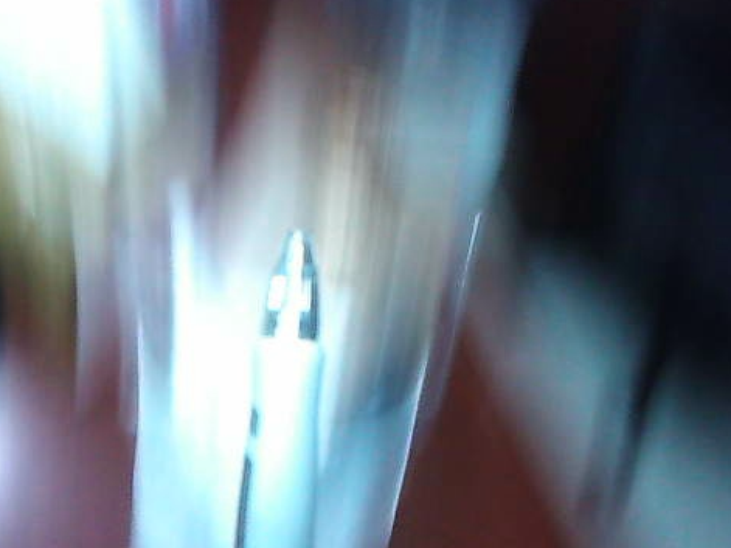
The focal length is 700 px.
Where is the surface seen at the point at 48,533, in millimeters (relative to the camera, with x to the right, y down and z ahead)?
(-127, 104, 274)

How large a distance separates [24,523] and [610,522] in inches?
10.55

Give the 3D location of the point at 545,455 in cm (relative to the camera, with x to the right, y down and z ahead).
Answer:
(9.2, 9.3, 36.1)

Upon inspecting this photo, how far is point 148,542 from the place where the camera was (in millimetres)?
281

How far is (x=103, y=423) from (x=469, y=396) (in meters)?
0.185

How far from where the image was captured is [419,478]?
0.333 m

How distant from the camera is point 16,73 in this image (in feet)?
0.970

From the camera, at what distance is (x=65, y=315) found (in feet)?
1.086

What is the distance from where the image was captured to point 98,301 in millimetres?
330

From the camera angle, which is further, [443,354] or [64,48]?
[443,354]

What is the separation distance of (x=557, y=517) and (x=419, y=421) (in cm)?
7.9

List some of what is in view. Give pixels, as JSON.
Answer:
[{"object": "clear-barrelled pen", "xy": [284, 454]}]

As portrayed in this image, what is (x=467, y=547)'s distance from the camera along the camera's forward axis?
0.315 metres

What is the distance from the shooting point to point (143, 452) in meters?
0.309

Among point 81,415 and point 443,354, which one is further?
point 443,354

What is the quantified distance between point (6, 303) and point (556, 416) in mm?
288

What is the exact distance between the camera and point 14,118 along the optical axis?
28.9cm
